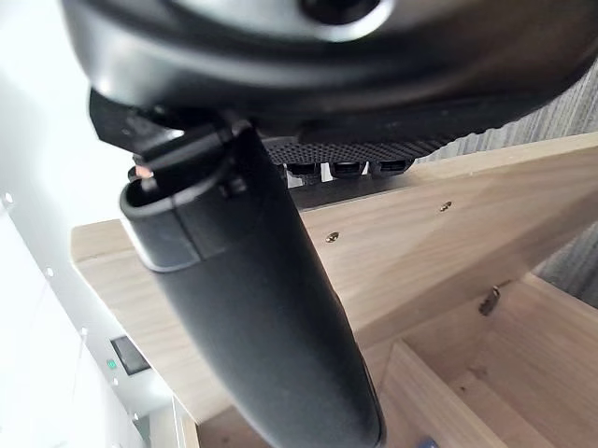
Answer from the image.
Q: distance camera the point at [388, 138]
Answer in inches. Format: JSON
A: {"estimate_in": 2.7}
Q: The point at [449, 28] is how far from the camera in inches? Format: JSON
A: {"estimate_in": 1.7}
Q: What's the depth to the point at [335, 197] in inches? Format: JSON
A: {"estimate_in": 5.5}
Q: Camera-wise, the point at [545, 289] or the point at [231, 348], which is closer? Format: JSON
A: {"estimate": "point at [231, 348]"}
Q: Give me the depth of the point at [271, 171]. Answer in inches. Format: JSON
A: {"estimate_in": 2.5}
